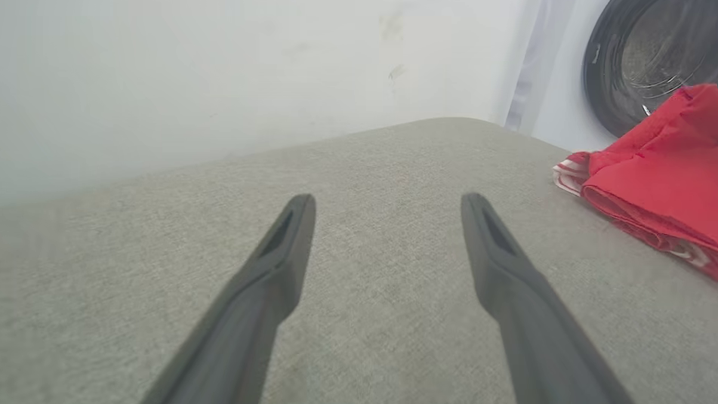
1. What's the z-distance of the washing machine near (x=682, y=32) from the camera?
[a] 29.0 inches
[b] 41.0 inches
a
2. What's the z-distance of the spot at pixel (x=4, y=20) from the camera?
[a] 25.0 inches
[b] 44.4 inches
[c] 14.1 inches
c
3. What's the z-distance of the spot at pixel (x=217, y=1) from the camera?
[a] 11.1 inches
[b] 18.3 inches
b
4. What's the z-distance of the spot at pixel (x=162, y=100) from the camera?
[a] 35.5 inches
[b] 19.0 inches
b
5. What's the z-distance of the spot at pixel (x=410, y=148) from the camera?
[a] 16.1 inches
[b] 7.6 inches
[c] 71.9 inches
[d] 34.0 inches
a
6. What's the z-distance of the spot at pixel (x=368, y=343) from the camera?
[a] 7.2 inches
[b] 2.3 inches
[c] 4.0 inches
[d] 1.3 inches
a
